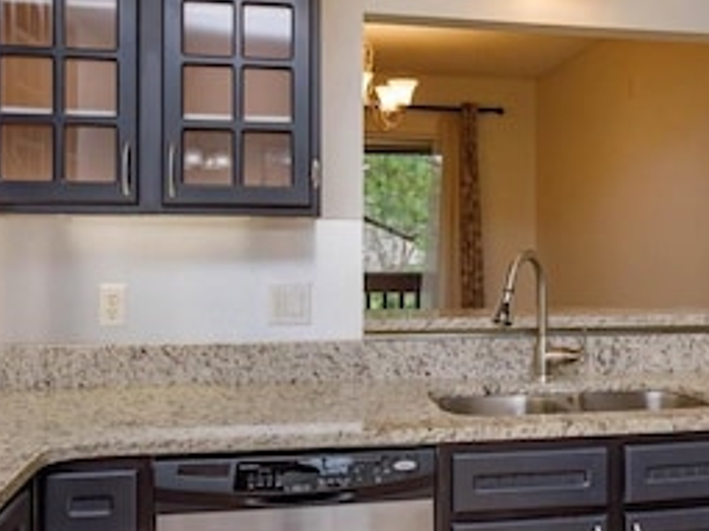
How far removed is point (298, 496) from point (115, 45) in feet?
3.58

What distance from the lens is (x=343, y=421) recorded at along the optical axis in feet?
6.74

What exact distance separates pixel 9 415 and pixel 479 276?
460cm

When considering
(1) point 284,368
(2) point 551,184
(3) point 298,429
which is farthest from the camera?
(2) point 551,184

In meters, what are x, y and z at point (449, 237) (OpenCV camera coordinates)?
(0.67, -0.19, 6.67)

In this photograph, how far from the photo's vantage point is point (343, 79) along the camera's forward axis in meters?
2.68

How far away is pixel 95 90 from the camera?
226 cm

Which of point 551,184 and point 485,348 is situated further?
point 551,184

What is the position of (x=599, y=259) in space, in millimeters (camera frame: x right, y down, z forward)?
(1436, -32, 5509)

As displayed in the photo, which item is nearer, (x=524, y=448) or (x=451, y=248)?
(x=524, y=448)

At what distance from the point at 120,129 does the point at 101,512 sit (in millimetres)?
853

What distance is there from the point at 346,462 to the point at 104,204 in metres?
0.81

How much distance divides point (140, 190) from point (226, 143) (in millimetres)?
224

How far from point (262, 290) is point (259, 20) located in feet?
2.39

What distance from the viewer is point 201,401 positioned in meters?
2.30

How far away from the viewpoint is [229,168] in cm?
229

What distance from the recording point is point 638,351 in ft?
8.92

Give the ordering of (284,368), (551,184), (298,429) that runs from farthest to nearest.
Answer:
(551,184) > (284,368) > (298,429)

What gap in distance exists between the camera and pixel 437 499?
6.68 feet

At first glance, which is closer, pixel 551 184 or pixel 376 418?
pixel 376 418

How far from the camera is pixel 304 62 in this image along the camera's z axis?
2291 millimetres

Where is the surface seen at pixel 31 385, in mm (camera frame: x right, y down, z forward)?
(-809, 305, 2535)

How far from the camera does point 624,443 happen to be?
2.08 m
